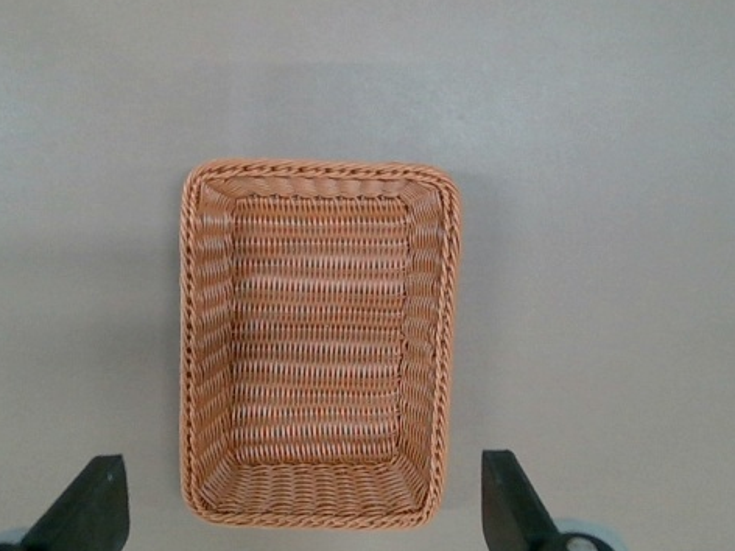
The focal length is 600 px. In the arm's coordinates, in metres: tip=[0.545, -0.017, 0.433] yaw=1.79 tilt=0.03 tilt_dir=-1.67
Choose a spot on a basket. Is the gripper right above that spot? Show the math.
Basket: pixel (318, 265)
Where the gripper would land: (340, 258)
Offset right in the image ≈ -0.021 m
Offset up in the image ≈ -0.007 m
Image right, in the arm's axes = (cos(yaw), sin(yaw)) = (cos(1.79), sin(1.79)) = (-0.217, 0.976)
Image up, in the arm's axes = (-sin(yaw), cos(yaw)) = (-0.976, -0.217)
Move = offset right × image right + offset up × image up = -0.021 × (-0.217, 0.976) + (-0.007) × (-0.976, -0.217) = (0.011, -0.019) m
Goal = tip + move = (0.545, -0.017) + (0.011, -0.019) = (0.556, -0.036) m
Length of the move = √(0.011² + (-0.019)²) = 0.022 m
Lined up (within 0.02 m)? 0.022 ≥ 0.02, so no
